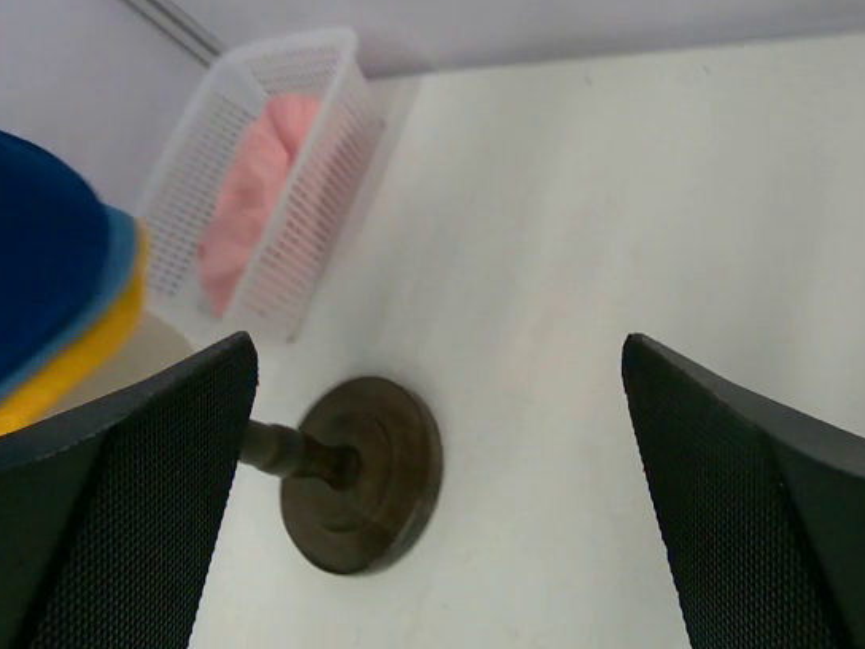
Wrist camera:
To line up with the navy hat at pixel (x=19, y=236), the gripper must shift left.
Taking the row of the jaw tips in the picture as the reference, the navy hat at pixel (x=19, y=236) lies above it.
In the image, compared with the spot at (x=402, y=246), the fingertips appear lower.
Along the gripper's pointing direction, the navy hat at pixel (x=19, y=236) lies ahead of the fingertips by 8.0 cm.
